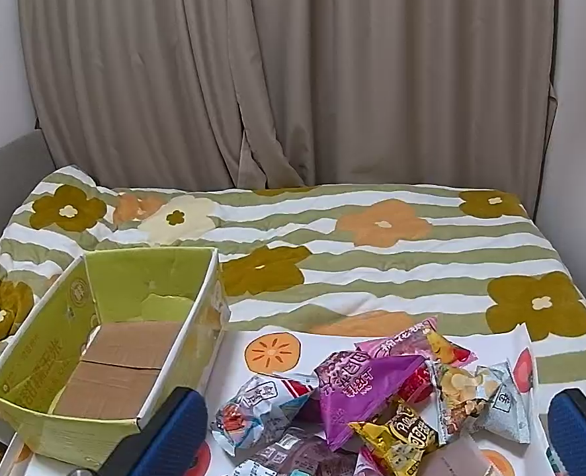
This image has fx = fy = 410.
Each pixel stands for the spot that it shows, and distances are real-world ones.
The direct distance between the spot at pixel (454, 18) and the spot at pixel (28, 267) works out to 161 cm.
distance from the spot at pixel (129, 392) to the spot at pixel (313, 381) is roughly 27 cm
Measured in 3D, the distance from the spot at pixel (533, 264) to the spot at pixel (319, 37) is 106 cm.
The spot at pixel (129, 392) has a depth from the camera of 50 cm.
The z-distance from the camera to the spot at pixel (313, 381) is 40 cm.
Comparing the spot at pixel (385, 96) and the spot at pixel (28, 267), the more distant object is the spot at pixel (385, 96).
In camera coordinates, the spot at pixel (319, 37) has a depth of 135 cm.
